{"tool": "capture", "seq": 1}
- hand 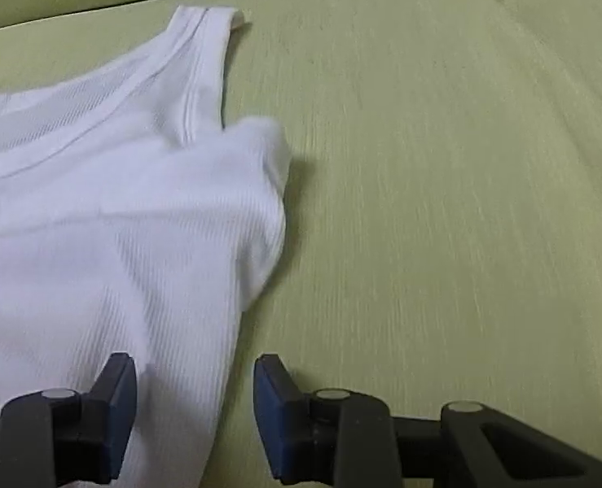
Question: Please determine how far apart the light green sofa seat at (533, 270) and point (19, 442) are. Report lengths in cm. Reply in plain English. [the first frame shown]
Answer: The direct distance between the light green sofa seat at (533, 270) and point (19, 442) works out to 16.9 centimeters.

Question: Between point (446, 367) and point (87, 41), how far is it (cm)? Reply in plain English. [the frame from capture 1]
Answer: Point (446, 367) lies at a distance from point (87, 41) of about 37.3 centimeters.

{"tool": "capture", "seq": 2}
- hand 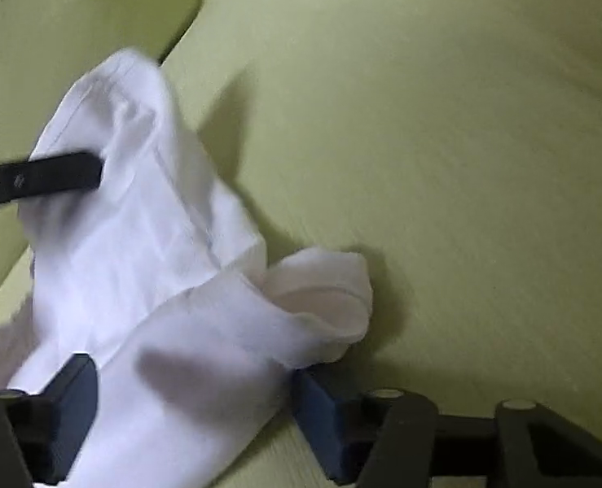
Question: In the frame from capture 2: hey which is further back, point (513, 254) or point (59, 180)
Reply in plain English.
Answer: Of point (513, 254) and point (59, 180), the more distant from the viewpoint is point (59, 180).

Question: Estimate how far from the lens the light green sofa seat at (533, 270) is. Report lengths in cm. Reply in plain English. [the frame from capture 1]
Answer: The camera depth at the light green sofa seat at (533, 270) is 19.5 centimeters.

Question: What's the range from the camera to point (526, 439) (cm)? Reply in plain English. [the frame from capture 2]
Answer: Measured from the camera, point (526, 439) is 8.2 centimeters away.

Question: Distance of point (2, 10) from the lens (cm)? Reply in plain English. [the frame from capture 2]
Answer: Measured from the camera, point (2, 10) is 41.2 centimeters away.

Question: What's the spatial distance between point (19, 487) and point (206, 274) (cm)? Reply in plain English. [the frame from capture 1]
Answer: Measured in 3D, the distance from point (19, 487) to point (206, 274) is 12.2 centimeters.

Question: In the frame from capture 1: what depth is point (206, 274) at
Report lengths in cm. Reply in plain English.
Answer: Seen from the camera, point (206, 274) lies at a depth of 18.3 centimeters.

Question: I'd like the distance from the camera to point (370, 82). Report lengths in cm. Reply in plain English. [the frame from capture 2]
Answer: The camera sees point (370, 82) at a depth of 27.1 centimeters.

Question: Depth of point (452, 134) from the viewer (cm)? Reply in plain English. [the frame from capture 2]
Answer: The camera depth at point (452, 134) is 21.4 centimeters.

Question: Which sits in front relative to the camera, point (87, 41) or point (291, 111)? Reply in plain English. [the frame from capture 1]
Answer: Comparing point (87, 41) and point (291, 111), the smaller distance from the camera belongs to point (291, 111).

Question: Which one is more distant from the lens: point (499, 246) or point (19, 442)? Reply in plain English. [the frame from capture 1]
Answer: Of point (499, 246) and point (19, 442), the one with the larger depth is point (499, 246).

